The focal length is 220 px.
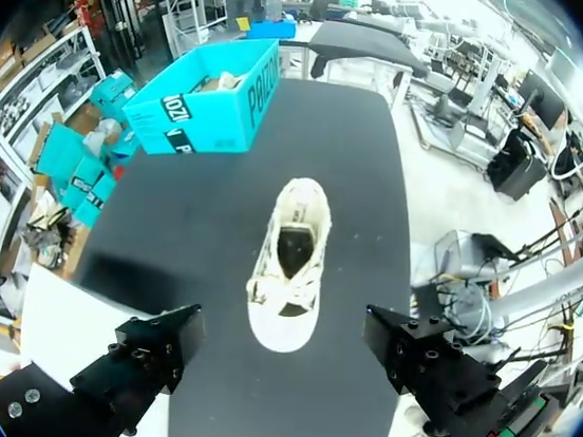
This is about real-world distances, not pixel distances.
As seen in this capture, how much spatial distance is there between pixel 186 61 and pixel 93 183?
975 mm

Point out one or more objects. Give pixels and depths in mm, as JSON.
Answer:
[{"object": "loose shoe", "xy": [292, 259], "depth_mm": 278}, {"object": "teal shoebox", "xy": [208, 106], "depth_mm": 353}]

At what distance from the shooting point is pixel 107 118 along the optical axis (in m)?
1.325

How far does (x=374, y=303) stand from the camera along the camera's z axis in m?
0.314

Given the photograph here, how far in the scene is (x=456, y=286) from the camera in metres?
0.784

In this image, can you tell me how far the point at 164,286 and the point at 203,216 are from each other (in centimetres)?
14.3

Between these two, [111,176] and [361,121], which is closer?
[361,121]

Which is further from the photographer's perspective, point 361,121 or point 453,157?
point 453,157

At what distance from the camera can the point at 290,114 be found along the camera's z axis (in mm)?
542

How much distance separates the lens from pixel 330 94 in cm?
61.3

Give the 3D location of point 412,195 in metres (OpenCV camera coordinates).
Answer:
(0.818, -0.163, 1.352)

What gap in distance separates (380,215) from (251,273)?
0.254 m

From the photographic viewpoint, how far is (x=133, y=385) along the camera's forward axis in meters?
0.038

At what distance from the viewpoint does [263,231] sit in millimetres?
371

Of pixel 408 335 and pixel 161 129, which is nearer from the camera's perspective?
pixel 408 335

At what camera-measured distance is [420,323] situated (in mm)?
74

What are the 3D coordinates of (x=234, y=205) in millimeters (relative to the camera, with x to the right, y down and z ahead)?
(-102, -24, 395)

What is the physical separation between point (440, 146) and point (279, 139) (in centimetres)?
179.1
